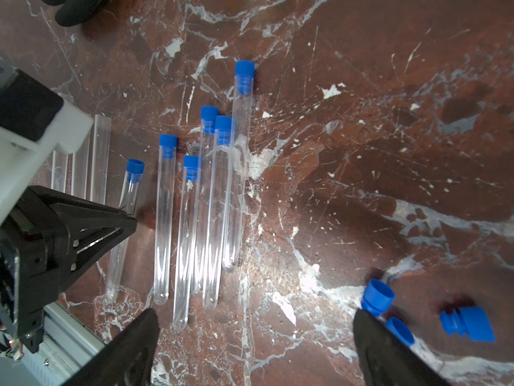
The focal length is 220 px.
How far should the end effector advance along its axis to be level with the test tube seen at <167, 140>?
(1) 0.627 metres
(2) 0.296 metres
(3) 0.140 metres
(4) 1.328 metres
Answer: 3
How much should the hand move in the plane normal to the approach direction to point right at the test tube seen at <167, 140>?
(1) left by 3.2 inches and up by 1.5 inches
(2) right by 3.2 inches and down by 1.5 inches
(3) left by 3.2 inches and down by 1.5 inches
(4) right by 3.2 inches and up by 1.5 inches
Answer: 1
